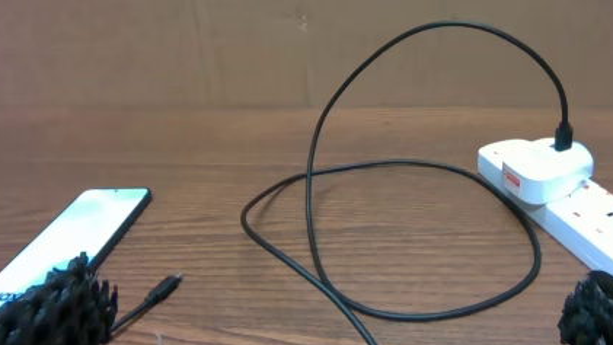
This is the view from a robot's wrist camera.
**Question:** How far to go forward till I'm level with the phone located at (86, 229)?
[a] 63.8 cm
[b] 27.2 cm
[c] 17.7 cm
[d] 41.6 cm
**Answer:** [b]

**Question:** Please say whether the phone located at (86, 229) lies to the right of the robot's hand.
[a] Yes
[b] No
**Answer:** [b]

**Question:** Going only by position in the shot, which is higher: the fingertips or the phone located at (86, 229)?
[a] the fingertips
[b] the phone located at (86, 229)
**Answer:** [b]

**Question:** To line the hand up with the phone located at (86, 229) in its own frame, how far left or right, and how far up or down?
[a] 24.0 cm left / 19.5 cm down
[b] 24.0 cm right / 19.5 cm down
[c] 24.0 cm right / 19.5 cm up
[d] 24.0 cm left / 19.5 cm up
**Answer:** [a]

